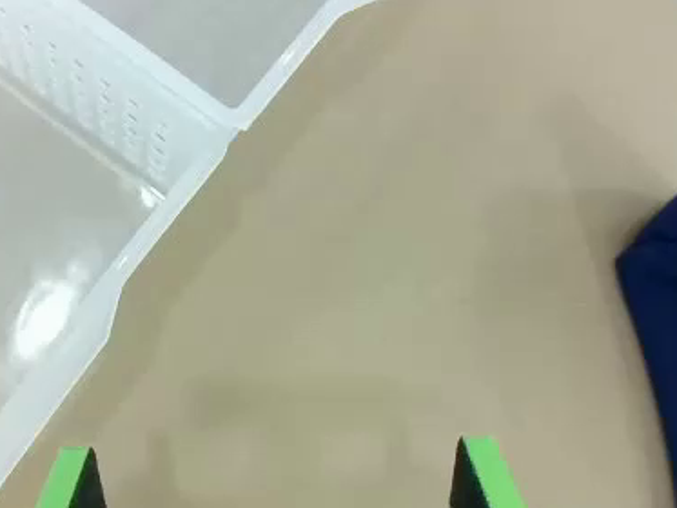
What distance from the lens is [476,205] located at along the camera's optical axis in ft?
0.976

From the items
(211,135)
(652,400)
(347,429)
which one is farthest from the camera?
(652,400)

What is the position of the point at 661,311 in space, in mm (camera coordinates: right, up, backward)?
(158, -27, -295)

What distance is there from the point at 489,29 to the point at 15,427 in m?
0.278

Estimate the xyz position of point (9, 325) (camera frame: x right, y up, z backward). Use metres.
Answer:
(-0.128, -0.028, -0.236)

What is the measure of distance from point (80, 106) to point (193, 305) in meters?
0.091

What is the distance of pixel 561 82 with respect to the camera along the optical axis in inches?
12.74

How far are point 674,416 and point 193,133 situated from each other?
0.263m

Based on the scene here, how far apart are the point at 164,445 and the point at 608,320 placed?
0.215 meters

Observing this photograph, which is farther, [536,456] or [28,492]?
[536,456]

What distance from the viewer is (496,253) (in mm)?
296

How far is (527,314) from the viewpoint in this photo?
29.5cm

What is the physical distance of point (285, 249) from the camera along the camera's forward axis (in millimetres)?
271

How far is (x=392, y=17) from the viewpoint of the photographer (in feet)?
0.998

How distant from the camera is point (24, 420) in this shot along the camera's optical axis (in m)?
0.166

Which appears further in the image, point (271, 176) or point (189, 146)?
point (271, 176)

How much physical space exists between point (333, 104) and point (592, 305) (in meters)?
0.156

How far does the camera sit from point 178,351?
25.3 cm

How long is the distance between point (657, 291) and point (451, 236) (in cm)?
10.8

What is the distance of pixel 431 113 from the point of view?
300 mm

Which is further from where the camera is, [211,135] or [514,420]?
[514,420]

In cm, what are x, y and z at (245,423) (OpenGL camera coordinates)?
(-3.6, -6.8, -25.5)

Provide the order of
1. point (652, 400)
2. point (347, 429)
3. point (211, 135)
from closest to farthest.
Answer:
point (211, 135)
point (347, 429)
point (652, 400)
